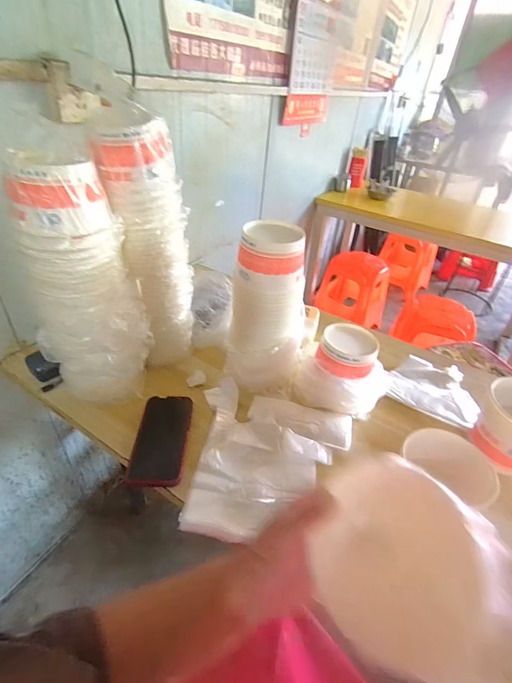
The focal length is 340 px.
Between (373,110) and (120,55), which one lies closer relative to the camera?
(120,55)

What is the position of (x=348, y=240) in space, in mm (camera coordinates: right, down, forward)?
(622, -679, 2306)

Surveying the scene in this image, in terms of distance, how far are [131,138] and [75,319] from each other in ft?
0.847

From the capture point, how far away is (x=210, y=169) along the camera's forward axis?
1.005 m

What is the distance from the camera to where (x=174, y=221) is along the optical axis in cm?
55.8

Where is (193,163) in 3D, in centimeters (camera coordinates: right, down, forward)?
(-16.8, -48.0, 92.4)

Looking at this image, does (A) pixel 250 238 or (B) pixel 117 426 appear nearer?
(A) pixel 250 238

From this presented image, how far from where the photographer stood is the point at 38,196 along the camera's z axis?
1.318 ft

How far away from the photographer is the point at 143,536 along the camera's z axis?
41.54 inches

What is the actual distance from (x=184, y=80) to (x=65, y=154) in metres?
0.541

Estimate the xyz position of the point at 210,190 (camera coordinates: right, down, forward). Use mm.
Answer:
(-140, -460, 1043)

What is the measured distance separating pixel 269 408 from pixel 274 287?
21.5 centimetres

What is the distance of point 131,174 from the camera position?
0.474m

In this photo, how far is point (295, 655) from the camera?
1.691 feet

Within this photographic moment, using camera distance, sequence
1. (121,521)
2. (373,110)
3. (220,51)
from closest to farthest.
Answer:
(220,51) → (121,521) → (373,110)

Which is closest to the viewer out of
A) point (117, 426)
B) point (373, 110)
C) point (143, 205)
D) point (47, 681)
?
point (47, 681)

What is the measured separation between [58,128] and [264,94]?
0.861 metres

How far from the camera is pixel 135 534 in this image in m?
1.049

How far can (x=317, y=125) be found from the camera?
4.662 feet

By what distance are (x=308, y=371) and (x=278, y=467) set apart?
0.590 ft

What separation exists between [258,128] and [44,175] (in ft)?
2.974

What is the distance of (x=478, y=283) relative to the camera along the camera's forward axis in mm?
2488
